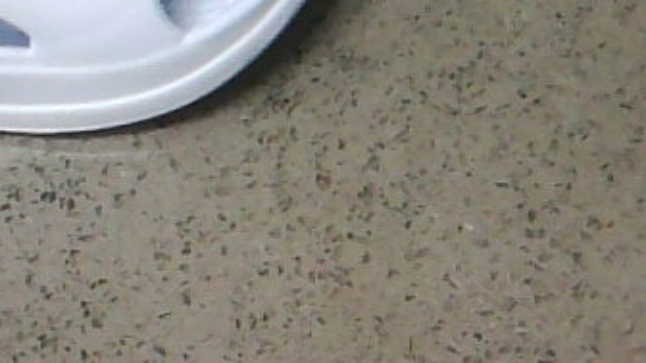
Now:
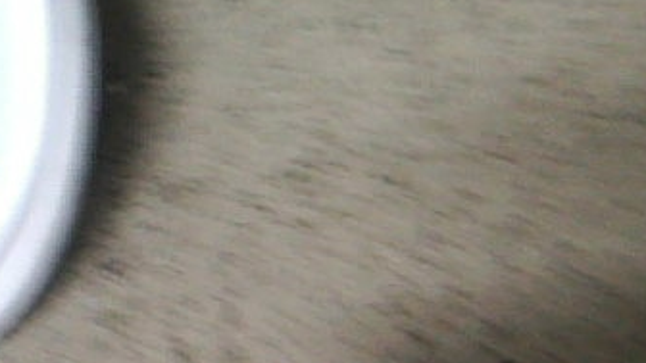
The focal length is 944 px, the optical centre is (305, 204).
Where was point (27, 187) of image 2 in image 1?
out of view
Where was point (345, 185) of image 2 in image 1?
[495, 96]
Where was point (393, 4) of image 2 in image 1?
out of view
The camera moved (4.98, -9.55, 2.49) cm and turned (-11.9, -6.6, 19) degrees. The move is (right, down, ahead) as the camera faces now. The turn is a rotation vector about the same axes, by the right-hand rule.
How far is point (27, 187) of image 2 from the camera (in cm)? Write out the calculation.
In image 1: out of view, so can't triangulate
Estimated depth ≈ 20.0 cm
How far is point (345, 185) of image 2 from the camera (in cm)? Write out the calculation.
In image 1: (495, 96)
Lens distortion: small
Without the rotation = (495, 96) rotated by (11.9, 6.6, -19) degrees = (539, -194)
Parallax in y = -194 - 185 = -379 px
Pixels from centre = -194 - 204 = -398 px
Depth = (focal length · move down - pixels from centre · move ahead) / parallax = (944 · (-9.55) - (-398) · 2.49) / (-379) = (-9015.2 - (-991.02)) / (-379) = -8024.18 / (-379) = 21.2 cm
